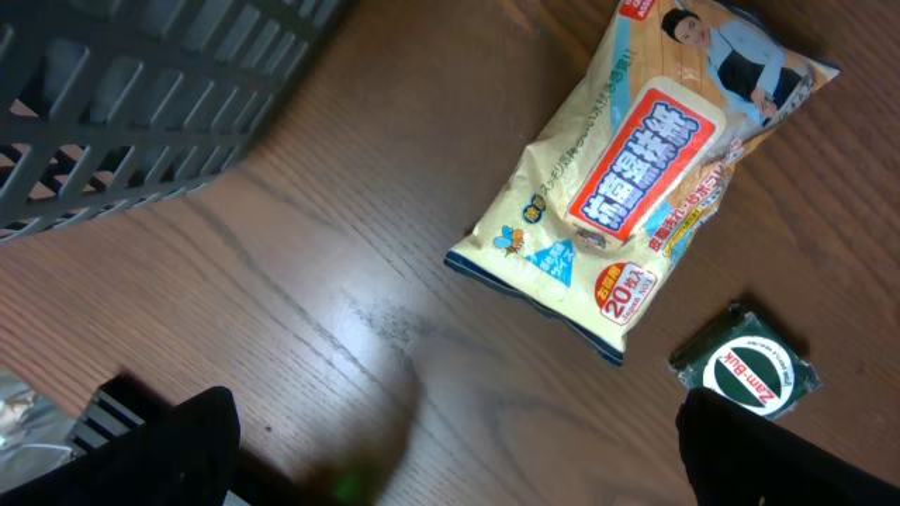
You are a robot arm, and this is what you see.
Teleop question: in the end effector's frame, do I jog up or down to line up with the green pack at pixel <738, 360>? It's down in the gripper's frame.
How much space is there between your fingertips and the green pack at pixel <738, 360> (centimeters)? I estimate 27.3 cm.
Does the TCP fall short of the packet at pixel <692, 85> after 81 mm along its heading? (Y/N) Y
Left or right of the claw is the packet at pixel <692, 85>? Confirmed: right.
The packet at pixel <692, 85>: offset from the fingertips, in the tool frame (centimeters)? The gripper should go 12.8 cm right, 4.7 cm up and 18.6 cm forward.
